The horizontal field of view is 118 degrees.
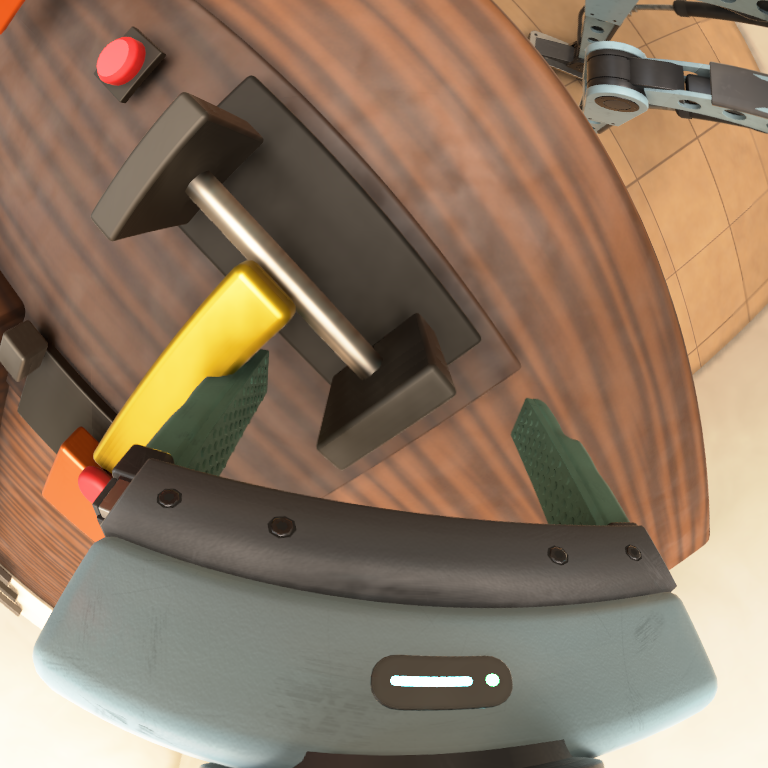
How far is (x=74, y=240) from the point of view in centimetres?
16.9

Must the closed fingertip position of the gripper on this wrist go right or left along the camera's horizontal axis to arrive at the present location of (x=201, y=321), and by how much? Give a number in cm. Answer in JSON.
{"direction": "left", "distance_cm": 6.4}

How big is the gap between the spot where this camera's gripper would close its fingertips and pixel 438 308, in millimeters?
54

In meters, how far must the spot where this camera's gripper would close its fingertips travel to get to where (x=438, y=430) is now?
0.107

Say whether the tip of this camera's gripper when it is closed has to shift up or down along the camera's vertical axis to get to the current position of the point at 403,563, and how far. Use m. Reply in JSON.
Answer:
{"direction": "down", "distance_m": 0.024}

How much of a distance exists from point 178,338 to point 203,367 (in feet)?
0.044

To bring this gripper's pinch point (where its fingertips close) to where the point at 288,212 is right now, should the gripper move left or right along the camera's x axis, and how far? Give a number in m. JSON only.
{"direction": "left", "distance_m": 0.050}

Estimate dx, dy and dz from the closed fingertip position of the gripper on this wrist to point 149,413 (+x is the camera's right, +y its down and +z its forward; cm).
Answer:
(-9.7, 0.7, -2.7)

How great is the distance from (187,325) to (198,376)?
19 millimetres

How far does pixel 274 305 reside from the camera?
4.27 inches

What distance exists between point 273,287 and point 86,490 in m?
0.133

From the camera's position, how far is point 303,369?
21.5 centimetres

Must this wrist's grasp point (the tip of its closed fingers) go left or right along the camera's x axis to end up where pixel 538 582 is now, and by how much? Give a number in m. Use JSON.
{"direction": "right", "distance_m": 0.021}

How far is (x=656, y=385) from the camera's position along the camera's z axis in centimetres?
23.6

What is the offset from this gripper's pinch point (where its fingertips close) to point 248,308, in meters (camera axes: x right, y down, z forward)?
(-0.047, -0.028, -0.045)

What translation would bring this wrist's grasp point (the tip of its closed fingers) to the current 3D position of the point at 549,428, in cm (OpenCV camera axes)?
(5.7, 1.2, -2.2)

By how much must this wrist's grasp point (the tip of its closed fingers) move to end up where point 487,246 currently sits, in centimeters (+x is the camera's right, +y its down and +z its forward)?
(5.2, -8.1, 4.1)

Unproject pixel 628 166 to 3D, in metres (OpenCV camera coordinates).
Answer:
(0.666, -0.592, 0.740)

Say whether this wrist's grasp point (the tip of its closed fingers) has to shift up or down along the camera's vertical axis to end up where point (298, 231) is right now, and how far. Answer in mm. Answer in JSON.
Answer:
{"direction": "up", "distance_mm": 75}

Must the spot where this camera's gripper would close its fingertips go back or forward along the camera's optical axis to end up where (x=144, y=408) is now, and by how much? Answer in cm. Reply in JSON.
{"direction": "back", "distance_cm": 2.8}
